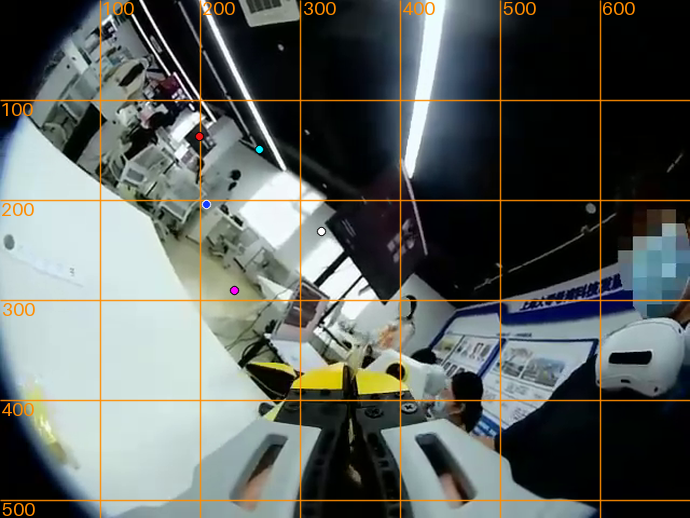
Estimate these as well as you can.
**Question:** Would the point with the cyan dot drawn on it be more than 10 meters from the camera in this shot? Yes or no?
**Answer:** No

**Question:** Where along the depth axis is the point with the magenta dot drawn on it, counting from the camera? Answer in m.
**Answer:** 3.46 meters

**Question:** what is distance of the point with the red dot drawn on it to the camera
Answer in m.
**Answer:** 2.46 meters

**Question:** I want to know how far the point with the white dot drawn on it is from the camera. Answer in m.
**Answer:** 5.16 meters

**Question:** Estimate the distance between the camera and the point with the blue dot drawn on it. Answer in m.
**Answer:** 2.94 meters

